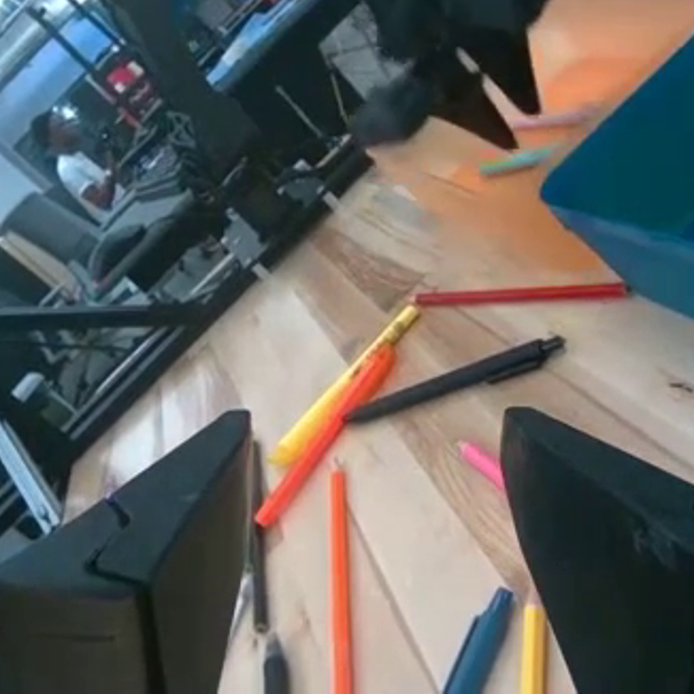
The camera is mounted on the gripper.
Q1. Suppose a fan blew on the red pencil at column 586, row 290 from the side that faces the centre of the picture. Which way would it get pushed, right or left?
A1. Right.

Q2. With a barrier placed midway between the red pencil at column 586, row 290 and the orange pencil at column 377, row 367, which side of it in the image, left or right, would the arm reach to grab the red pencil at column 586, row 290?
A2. Right.

